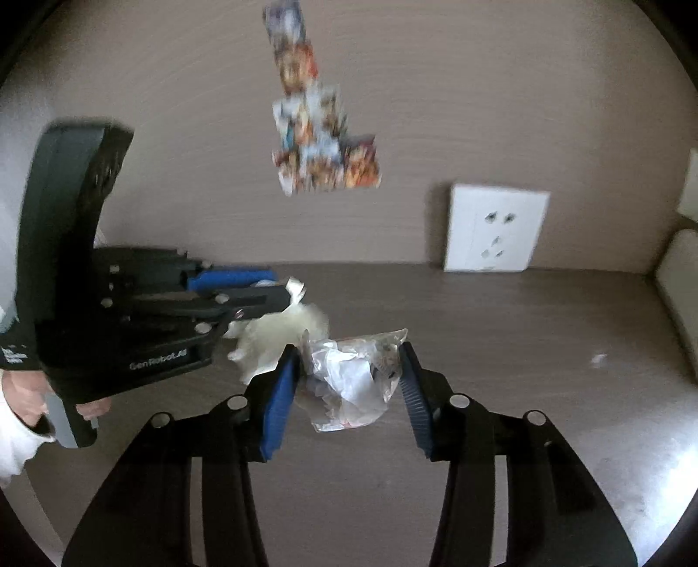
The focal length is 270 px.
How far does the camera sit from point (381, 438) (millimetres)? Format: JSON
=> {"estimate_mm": 144}
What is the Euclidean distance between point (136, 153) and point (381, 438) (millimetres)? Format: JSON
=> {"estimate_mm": 345}
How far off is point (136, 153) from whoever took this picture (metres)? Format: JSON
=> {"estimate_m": 0.193}
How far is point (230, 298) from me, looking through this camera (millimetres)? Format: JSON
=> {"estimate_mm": 130}
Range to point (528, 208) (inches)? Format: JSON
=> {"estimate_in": 6.8}
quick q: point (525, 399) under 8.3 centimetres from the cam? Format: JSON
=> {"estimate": false}
